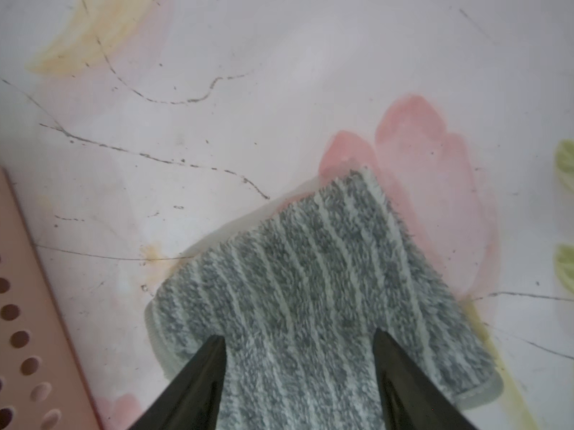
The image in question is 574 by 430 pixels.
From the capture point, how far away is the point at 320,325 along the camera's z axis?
0.397ft

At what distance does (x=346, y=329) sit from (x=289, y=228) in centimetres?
5.5

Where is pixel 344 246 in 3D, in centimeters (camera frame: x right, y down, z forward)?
(2.8, 1.4, 11.7)

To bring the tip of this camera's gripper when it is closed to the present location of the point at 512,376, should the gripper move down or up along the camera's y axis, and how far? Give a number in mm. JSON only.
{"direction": "down", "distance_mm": 26}

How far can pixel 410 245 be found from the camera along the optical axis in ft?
0.38

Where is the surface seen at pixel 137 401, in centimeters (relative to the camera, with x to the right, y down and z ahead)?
(-8.9, 10.4, 14.9)

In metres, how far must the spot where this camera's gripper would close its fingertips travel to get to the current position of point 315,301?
0.03

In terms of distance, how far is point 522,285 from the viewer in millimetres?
113

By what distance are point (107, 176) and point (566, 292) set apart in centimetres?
24.8

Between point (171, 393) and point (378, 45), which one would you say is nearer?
point (171, 393)

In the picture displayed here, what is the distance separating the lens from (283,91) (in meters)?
0.13

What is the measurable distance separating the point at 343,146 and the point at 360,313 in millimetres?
78

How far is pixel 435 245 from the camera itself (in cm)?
11.9

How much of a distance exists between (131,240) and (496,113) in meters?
0.20

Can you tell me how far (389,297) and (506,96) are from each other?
10.5 cm

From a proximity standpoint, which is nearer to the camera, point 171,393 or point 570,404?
point 171,393

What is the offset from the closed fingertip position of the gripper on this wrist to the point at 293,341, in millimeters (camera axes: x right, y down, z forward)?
(-1, 10, 27)

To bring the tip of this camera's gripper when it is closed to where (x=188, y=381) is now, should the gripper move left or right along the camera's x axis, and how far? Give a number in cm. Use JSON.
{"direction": "left", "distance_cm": 3.3}

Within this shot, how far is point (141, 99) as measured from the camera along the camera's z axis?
141mm

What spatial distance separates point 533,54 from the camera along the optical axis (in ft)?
0.35

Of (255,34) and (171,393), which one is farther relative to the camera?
(255,34)

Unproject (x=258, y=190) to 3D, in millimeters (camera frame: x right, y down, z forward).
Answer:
(-15, -12, 131)

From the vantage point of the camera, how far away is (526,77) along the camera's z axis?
4.24 inches

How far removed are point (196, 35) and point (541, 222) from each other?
0.647ft

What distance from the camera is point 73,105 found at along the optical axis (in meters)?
0.15
